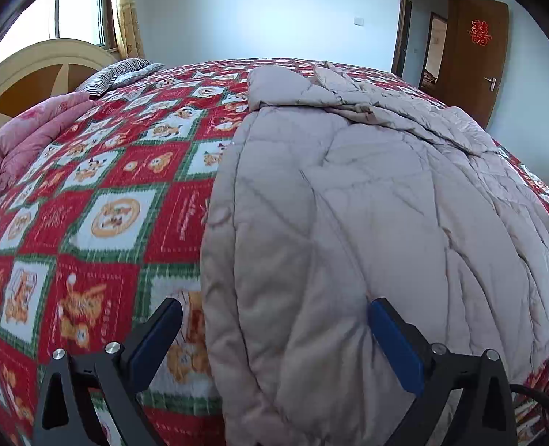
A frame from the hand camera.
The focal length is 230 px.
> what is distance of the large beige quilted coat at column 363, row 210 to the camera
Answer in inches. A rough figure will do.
About 5 in.
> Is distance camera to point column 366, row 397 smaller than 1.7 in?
No.
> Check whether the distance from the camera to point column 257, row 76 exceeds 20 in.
No.
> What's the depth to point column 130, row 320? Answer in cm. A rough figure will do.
About 11 cm.
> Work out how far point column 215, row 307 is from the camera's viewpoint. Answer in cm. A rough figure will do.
About 9 cm.
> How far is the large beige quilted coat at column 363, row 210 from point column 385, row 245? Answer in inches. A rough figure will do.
About 1 in.
